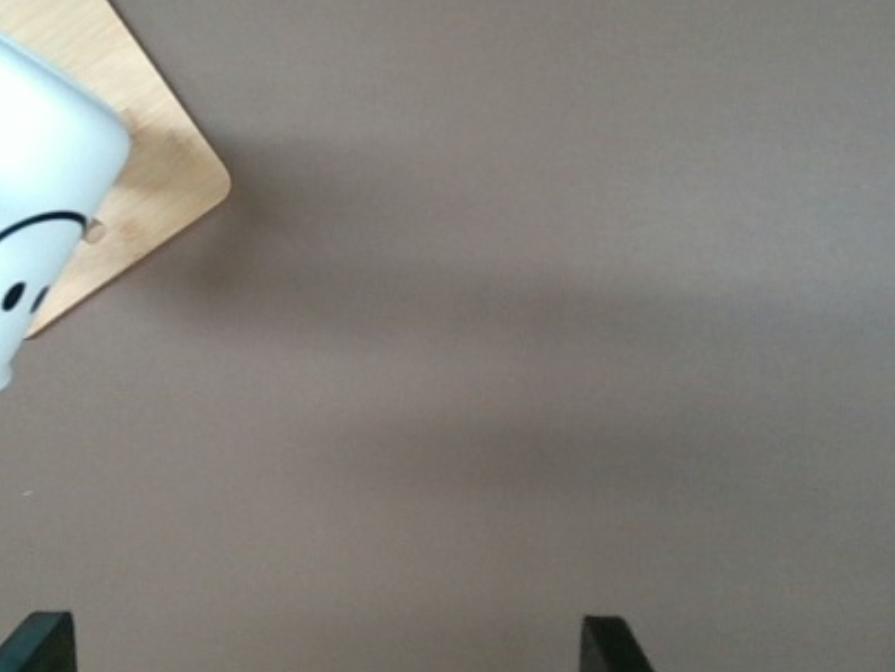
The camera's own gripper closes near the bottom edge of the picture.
**Question:** What direction, left or right, puts the gripper in line with the white cup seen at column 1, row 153?
A: right
B: left
**Answer:** B

**Question:** For the tool to point directly at the white cup, does it move up or down in the camera picture?
A: down
B: up
**Answer:** B

**Question:** Would the hand remain short of the white cup following a 130 millimetres forward move along its axis?
A: No
B: Yes
**Answer:** A

